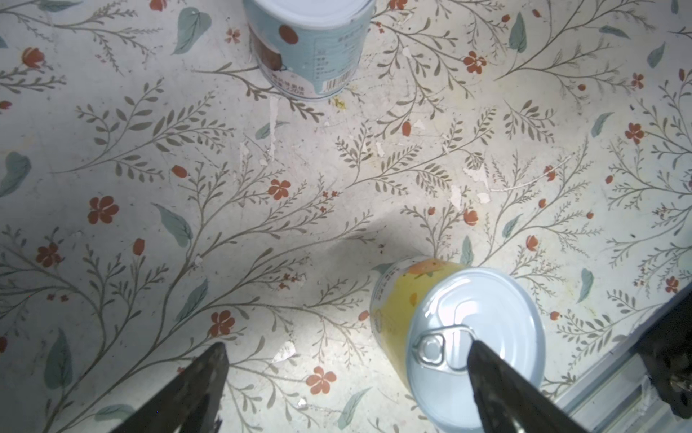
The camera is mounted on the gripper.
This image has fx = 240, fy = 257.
the tin located at (308,35) distance from viewpoint: 115 mm
sideways move to the tin located at (308,35): 16 mm to the left
